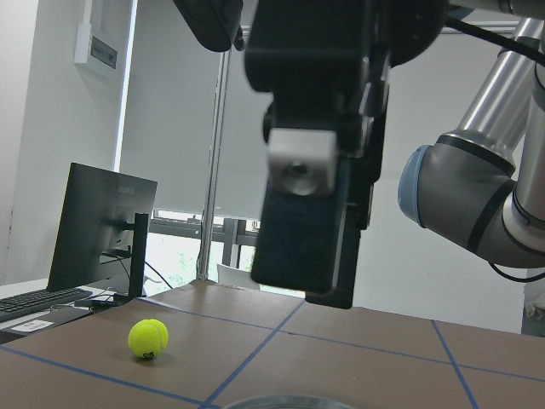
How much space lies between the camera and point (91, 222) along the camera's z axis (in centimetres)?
105.1

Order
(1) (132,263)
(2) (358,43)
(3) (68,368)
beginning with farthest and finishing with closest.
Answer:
(1) (132,263) → (3) (68,368) → (2) (358,43)

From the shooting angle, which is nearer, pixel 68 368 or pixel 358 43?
pixel 358 43

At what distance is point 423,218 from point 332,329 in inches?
24.26

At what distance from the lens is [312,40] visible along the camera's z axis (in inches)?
4.73

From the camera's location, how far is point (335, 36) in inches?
4.71

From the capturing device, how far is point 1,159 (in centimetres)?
211.3

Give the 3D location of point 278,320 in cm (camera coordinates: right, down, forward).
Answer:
(1.4, 29.5, 101.9)

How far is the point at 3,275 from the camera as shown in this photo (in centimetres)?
208.5

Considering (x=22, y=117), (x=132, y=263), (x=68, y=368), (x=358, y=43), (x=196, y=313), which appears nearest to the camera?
(x=358, y=43)

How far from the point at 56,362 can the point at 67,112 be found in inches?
83.77

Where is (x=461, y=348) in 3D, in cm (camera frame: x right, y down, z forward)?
(45.8, 34.7, 95.8)

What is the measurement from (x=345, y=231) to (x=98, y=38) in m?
2.80

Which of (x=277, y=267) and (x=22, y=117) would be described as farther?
(x=22, y=117)

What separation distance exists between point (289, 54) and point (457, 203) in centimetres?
36.2

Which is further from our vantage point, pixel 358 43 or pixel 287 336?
pixel 287 336

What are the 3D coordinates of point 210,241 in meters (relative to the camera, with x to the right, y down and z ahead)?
(-0.224, 0.128, 1.432)

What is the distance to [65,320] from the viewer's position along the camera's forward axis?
96.2 cm

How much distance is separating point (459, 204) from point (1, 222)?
234.0 cm

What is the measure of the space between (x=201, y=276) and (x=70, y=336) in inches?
26.59

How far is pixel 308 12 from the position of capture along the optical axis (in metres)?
0.12

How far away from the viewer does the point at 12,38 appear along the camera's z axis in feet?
6.98

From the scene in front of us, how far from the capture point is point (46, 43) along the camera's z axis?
220.4 centimetres
